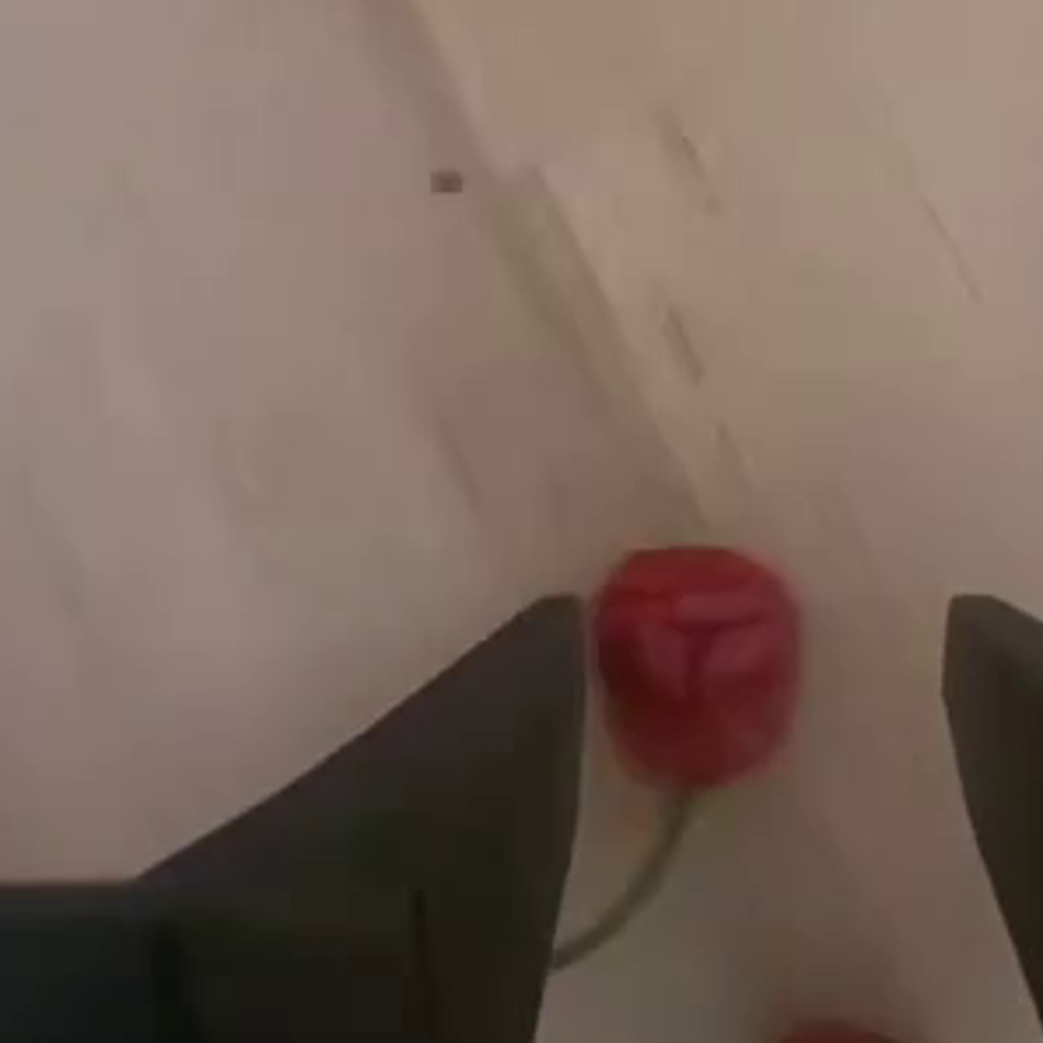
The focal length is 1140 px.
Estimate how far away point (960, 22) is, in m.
0.14
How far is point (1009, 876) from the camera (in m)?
0.09
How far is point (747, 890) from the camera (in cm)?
12.4
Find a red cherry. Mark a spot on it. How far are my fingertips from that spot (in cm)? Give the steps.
Where the fingertips would meet: pixel (781, 629), depth ≈ 10.9 cm
Red cherry: pixel (694, 624), depth ≈ 11.1 cm
Ahead = object depth - fingertip depth = 11.1 - 10.9 = 0.2 cm
Right of the fingertips ≈ -0.8 cm
Down from the fingertips ≈ 0.0 cm
Distance = sqrt(ahead^2 + right^2 + down^2) = sqrt(0.2^2 + (-0.8)^2 + 0.0^2) = 0.8 cm
